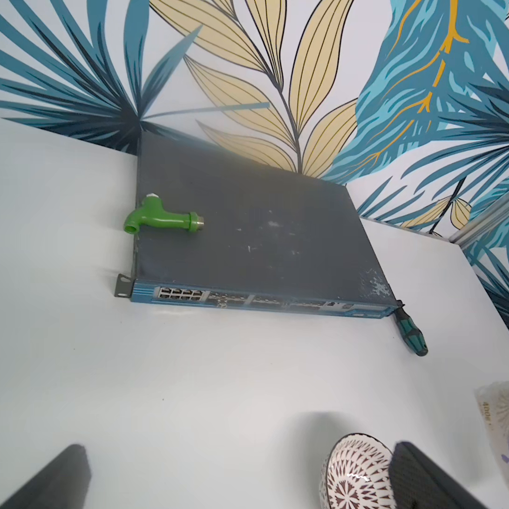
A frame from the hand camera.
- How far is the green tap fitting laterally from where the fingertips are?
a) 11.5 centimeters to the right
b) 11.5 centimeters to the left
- b
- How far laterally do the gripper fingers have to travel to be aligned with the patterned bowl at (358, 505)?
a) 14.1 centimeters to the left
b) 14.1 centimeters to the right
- b
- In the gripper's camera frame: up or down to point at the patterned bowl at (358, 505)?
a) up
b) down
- b
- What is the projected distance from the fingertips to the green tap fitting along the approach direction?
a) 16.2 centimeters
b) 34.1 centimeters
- b
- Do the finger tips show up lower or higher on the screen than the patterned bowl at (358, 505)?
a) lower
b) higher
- b
